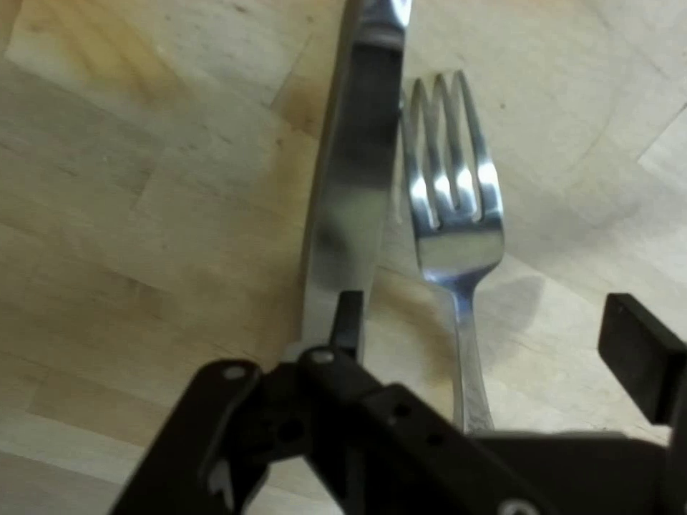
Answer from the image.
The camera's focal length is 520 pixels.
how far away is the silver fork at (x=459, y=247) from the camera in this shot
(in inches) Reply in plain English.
The z-distance from the camera to the silver fork at (x=459, y=247) is 6.1 in.
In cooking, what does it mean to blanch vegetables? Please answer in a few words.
Boiling briefly, then cooling quickly
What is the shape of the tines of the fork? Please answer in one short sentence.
The tines are long, narrow and tapered.
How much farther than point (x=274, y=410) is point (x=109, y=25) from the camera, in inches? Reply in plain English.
The depth gap between point (x=274, y=410) and the farther point (x=109, y=25) is 0.9 in.
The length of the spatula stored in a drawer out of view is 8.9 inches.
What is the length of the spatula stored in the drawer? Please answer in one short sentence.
The spatula is 8.9 inches long.
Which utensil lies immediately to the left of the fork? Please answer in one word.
Knife
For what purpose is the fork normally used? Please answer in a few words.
Picking up and eating food
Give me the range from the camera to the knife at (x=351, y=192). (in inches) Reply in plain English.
From the lens, the knife at (x=351, y=192) is about 6.2 in away.
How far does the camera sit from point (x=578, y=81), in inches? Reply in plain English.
Looking through the camera, point (x=578, y=81) is about 5.8 in away.
